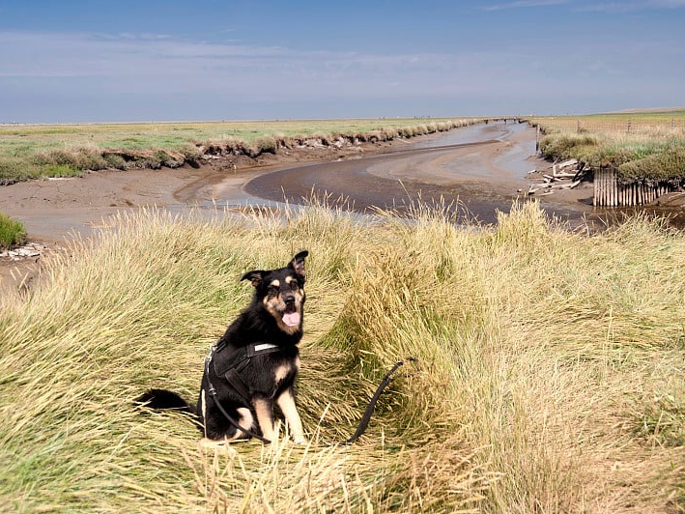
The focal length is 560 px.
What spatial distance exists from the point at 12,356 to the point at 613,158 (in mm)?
22630

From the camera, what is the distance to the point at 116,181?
2426 cm

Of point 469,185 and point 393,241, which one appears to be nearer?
point 393,241

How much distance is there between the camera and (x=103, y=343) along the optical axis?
3990 mm

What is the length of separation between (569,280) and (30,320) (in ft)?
17.0

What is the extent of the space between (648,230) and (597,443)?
21.4 feet

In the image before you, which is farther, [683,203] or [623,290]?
[683,203]

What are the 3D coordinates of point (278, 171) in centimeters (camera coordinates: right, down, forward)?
(-380, -511, 3350)

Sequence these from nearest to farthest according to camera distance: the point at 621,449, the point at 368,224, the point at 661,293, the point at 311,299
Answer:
the point at 621,449
the point at 661,293
the point at 311,299
the point at 368,224

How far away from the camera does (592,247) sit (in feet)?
25.6

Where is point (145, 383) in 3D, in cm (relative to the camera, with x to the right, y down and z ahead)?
(-146, 93, 416)

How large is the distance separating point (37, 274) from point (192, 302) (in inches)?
191

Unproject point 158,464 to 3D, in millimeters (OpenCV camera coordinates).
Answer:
(-1021, 1153, 3133)

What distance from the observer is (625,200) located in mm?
18642

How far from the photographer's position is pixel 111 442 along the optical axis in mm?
3137

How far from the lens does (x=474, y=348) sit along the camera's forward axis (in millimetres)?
4259

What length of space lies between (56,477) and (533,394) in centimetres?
270

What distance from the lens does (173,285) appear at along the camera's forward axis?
240 inches

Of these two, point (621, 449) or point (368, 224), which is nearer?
point (621, 449)

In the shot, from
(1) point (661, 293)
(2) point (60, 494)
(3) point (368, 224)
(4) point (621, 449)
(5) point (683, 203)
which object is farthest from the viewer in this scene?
(5) point (683, 203)

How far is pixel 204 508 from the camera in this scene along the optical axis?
8.51 ft

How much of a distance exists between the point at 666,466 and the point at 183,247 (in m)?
5.89

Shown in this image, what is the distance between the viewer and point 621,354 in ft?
15.0
